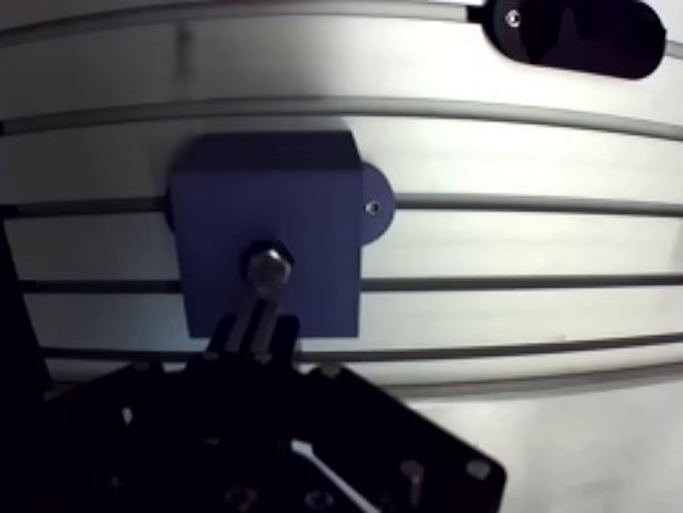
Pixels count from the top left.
farther item, pixel 532,112 vs pixel 560,32:
pixel 532,112
pixel 558,418 depth estimate (metres):
0.34
camera depth of pixel 248,229 (metres):
0.20
more remote of pixel 543,460 and pixel 543,274:
pixel 543,460
pixel 545,403 depth (from camera) (metres):
0.33
estimated 3D distance, pixel 248,229 to pixel 543,460 (metres):
0.30
distance between pixel 545,403 and pixel 558,418 (metres):
0.02
